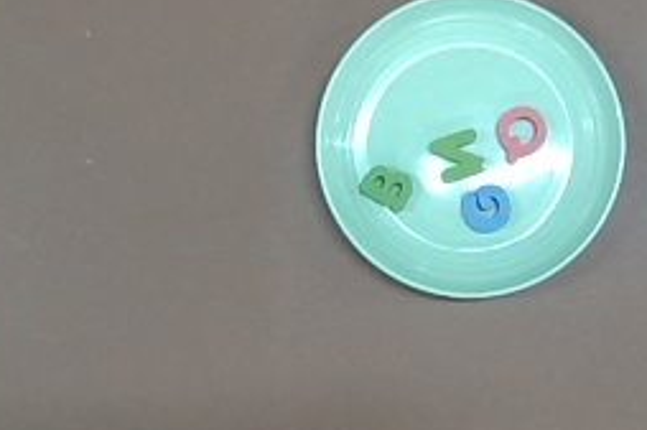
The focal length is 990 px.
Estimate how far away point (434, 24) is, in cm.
64.7
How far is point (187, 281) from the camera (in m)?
0.66
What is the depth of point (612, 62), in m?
0.66
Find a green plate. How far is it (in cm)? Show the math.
Pixel: (472, 141)
Edge pixels: (362, 36), (579, 252)
Apparent span = sqrt((579 - 362)^2 + (252 - 36)^2) = 306 px
Real span ≈ 19.7 cm
Depth = focal length * real span / apparent span = 990 * 19.7 / 306 = 63.7 cm
